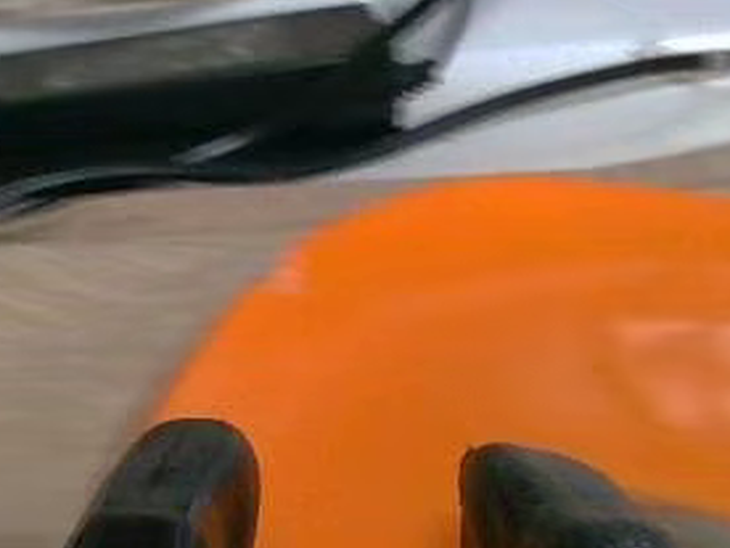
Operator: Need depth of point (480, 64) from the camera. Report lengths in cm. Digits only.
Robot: 37.1
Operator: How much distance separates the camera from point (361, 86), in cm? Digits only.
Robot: 33.7
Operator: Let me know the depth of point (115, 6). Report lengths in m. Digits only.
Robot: 0.367
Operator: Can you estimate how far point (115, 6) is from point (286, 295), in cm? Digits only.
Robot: 18.6
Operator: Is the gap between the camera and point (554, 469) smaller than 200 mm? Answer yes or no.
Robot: yes
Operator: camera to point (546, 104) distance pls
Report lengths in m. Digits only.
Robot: 0.356
